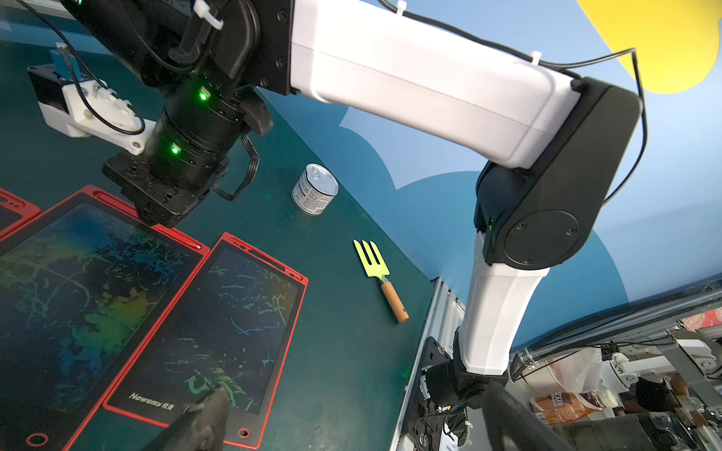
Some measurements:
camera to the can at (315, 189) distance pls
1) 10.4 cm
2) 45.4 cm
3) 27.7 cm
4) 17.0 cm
2
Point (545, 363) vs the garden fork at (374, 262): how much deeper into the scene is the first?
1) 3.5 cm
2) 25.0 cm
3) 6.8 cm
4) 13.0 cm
4
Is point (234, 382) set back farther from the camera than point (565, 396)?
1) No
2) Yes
1
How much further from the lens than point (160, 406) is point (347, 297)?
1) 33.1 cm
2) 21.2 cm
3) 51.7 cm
2
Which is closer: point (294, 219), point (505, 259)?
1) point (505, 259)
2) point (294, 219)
1
